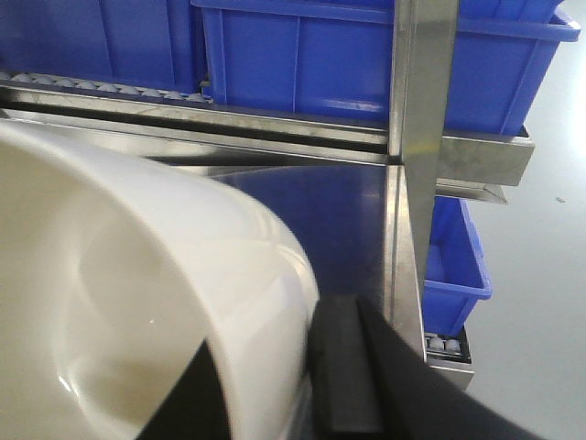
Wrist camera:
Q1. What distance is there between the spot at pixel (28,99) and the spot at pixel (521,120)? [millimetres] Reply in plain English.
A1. It comes to 677 millimetres.

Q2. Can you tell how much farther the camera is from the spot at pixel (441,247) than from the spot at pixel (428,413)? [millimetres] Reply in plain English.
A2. Roughly 1086 millimetres farther from the camera.

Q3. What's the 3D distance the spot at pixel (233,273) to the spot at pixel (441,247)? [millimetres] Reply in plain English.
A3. Estimated: 1141 millimetres.

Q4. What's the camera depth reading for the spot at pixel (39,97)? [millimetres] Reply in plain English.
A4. 649 millimetres or so.

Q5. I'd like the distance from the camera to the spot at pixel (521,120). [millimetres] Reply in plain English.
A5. Looks like 596 millimetres.

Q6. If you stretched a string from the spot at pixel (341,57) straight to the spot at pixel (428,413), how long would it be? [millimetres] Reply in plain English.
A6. Somewhere around 571 millimetres.

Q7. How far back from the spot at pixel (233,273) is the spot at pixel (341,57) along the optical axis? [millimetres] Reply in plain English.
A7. The spot at pixel (341,57) is farther by 503 millimetres.

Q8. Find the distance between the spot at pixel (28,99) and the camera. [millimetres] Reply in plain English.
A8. 652 millimetres, roughly.

